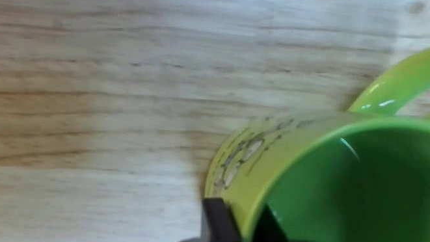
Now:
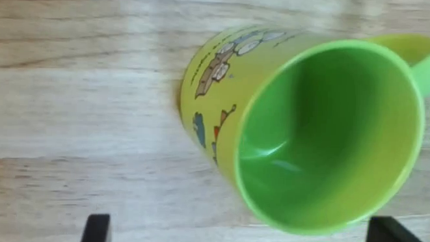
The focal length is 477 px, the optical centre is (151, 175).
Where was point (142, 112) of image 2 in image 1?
[117, 218]
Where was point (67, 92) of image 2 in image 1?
[31, 192]
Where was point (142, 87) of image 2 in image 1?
[116, 190]
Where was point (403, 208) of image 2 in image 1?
out of view
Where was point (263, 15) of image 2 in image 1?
[260, 114]
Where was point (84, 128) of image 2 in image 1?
[49, 233]
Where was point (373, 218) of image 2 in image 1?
on the gripper
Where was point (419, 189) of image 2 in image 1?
out of view
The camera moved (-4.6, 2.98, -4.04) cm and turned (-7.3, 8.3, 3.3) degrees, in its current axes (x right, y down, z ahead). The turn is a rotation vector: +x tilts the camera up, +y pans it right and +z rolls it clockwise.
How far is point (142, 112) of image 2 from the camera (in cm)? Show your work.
Match in image 1: (117, 218)
Lens distortion: small
Corrected for the turn = (117, 218) rotated by (7.3, -8.3, -3.3) degrees = (47, 161)
Disparity in x = 47 - 142 = -95 px
Pixels from centre = 47 - 151 = -104 px
Depth = (focal length × move right - pixels from centre × move ahead) / disparity = (477 × (-4.6) - (-104) × (-4.04)) / (-95) = (-2194.2 - 420.16) / (-95) = -2614.36 / (-95) = 27.5 cm
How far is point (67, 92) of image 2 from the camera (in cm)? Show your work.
Match in image 1: (31, 192)
Lens distortion: small
Corrected for the turn = (31, 192) rotated by (7.3, -8.3, -3.3) degrees = (-47, 140)
Disparity in x = -47 - 67 = -114 px
Pixels from centre = -47 - 151 = -198 px
Depth = (focal length × move right - pixels from centre × move ahead) / disparity = (477 × (-4.6) - (-198) × (-4.04)) / (-114) = (-2194.2 - 799.92) / (-114) = -2994.12 / (-114) = 26.3 cm
